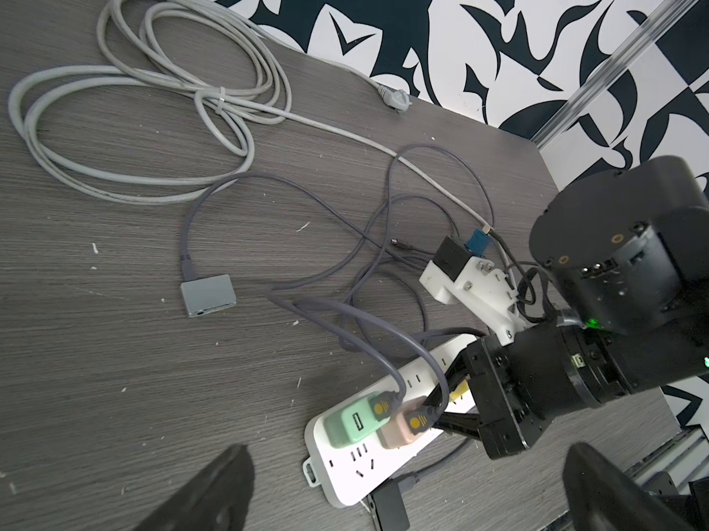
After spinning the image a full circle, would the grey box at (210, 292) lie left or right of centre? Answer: left
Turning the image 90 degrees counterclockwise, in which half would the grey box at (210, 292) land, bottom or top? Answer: bottom
